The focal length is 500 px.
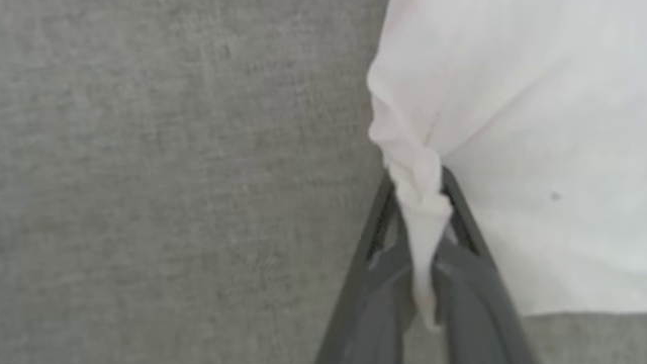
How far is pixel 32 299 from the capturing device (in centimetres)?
11.2

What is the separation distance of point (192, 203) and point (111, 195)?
1.6 cm

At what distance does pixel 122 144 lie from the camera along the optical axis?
10.3cm

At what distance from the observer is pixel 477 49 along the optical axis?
0.087m

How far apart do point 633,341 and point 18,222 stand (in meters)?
0.123

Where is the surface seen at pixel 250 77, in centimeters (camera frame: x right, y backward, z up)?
(-1.4, -9.7, 2.0)

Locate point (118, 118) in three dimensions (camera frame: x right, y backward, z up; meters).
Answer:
(-0.038, -0.102, 0.012)

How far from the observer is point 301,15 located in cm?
9.3

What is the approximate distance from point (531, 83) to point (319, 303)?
0.059 m

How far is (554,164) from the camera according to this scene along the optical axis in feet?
0.296

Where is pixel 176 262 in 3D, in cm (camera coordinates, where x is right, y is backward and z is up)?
(-2.7, -10.6, -1.5)

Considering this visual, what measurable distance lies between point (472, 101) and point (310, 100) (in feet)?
0.100

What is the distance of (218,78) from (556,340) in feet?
0.274

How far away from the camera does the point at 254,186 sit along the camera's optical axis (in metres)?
0.100

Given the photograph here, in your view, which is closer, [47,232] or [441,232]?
[441,232]

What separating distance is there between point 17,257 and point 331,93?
69 mm

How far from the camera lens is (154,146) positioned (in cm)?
10.2

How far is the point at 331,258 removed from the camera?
0.101 metres

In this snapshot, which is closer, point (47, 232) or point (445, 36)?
point (445, 36)

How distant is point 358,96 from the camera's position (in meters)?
0.094
